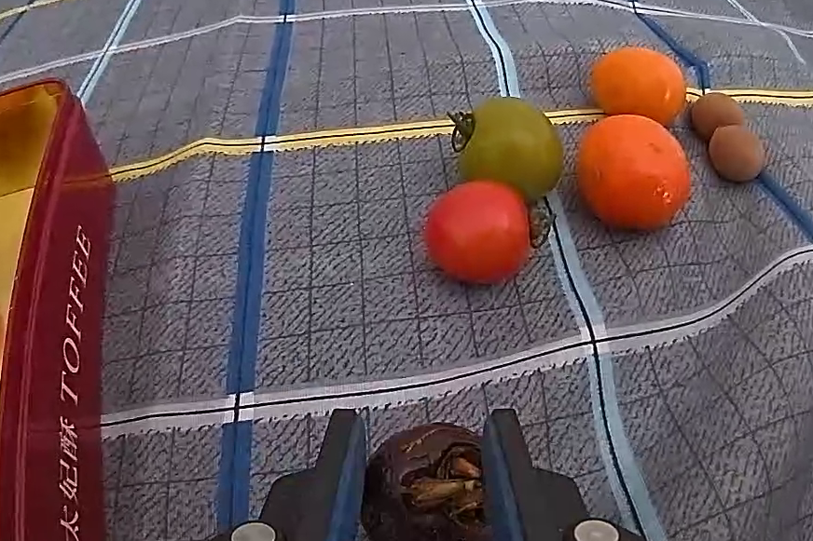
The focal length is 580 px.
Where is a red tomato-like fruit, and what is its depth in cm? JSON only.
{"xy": [476, 231], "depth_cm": 16.3}
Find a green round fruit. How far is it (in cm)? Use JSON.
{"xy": [508, 142], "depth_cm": 17.7}
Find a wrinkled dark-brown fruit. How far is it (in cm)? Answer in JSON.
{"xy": [425, 520], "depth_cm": 11.2}
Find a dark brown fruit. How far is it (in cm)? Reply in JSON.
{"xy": [715, 109], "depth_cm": 21.7}
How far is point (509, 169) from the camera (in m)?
0.178
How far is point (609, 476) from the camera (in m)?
0.143
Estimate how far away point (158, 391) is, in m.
0.152
